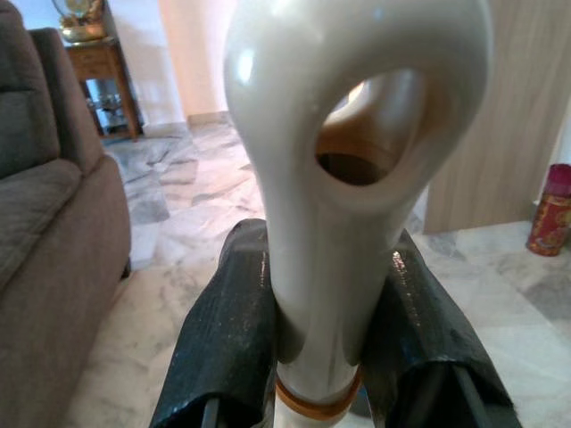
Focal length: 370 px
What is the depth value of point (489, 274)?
Depth: 121 cm.
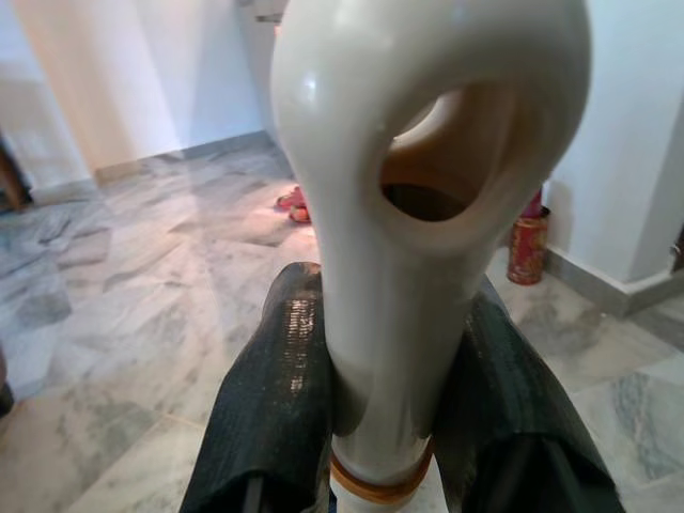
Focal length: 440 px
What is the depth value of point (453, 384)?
Depth: 7 cm.
